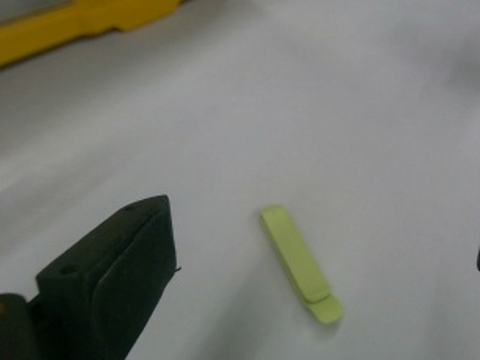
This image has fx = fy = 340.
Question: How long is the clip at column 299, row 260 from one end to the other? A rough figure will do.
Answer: 0.07 metres

